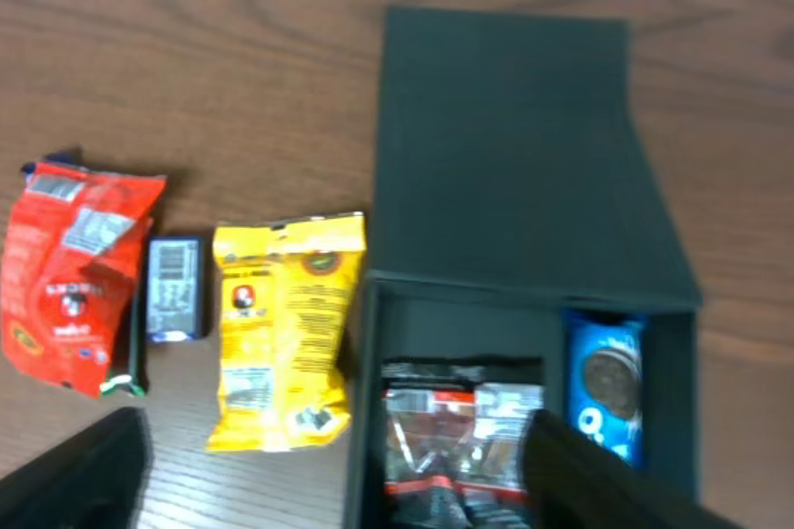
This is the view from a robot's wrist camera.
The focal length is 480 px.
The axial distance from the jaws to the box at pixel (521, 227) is 216 millimetres.
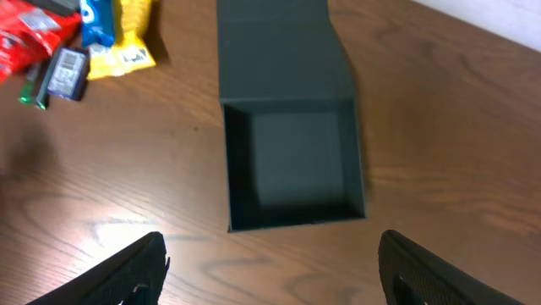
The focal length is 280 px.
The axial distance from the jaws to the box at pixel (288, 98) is 373 millimetres.
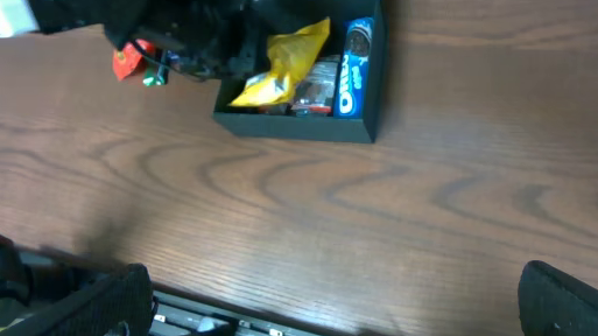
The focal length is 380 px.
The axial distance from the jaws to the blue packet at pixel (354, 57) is 431 millimetres.
